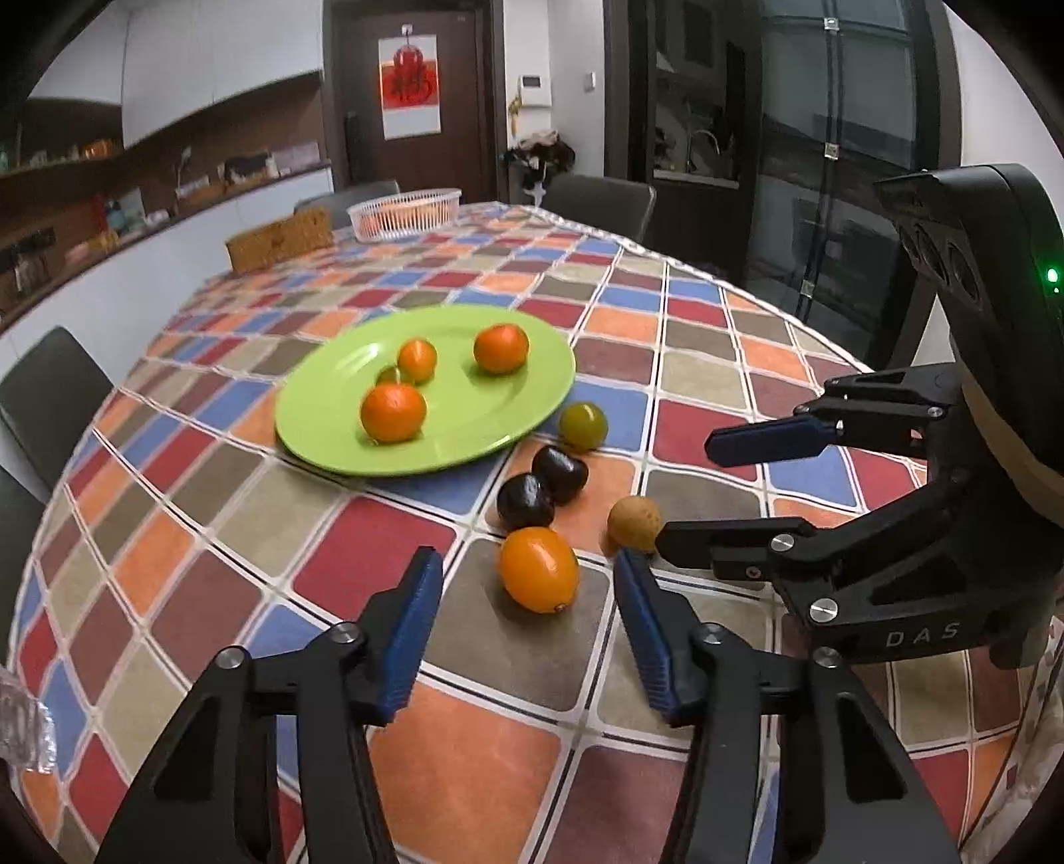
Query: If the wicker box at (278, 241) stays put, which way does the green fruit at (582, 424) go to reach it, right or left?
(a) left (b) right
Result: a
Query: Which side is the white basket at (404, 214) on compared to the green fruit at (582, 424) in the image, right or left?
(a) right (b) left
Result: b
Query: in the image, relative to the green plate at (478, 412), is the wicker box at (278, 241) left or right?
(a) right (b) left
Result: b
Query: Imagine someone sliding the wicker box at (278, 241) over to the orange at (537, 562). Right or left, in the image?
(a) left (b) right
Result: b
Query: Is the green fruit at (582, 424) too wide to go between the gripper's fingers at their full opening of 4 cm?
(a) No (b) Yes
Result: a
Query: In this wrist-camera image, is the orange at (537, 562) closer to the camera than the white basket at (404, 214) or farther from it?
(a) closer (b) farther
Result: a
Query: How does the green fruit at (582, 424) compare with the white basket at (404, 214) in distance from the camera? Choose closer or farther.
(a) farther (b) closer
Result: b
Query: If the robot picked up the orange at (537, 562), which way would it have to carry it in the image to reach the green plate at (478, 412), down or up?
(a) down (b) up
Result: b
